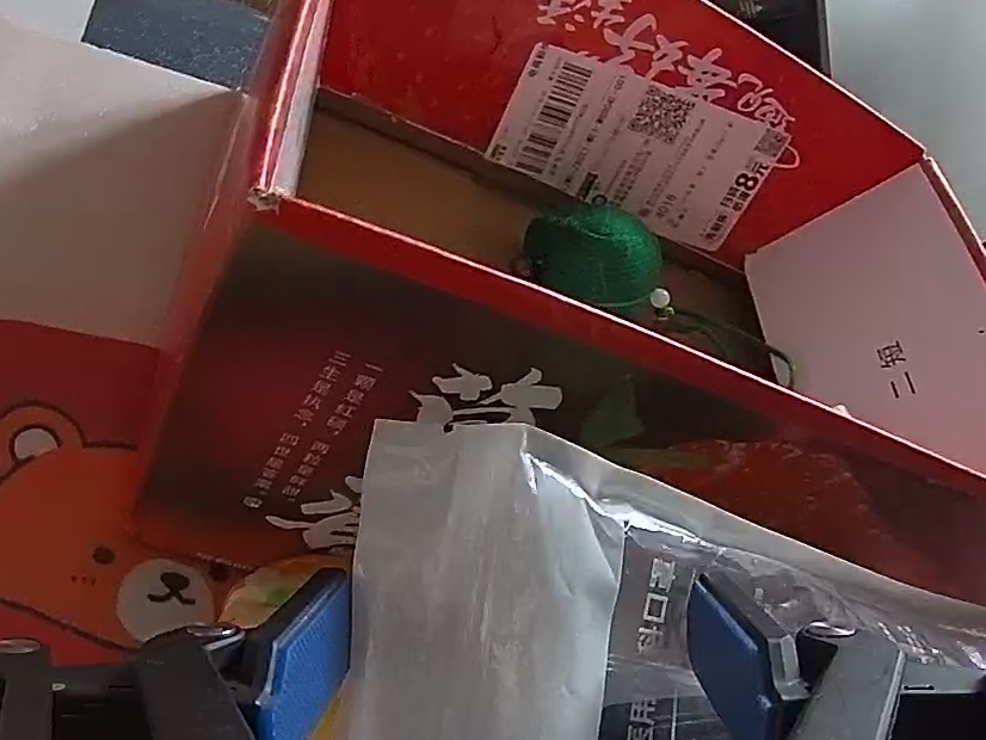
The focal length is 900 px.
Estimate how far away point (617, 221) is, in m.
0.346
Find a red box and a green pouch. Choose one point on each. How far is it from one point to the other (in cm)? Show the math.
Red box: at (777, 408), depth ≈ 18.9 cm
Green pouch: at (592, 256), depth ≈ 33.9 cm
Difference across the image ≈ 6.0 cm
Depth difference = 33.9 − 18.9 = 15.0 cm
Straight-line distance = √(difference across the image² + depth difference²) = √(6.0² + 15.0²) = 16.2 cm
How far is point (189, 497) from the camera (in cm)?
20.7
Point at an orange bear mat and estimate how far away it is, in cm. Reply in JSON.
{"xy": [1, 504], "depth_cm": 21.0}
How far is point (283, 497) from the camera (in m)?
0.207
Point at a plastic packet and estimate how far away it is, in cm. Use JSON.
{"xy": [491, 611], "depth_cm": 14.1}
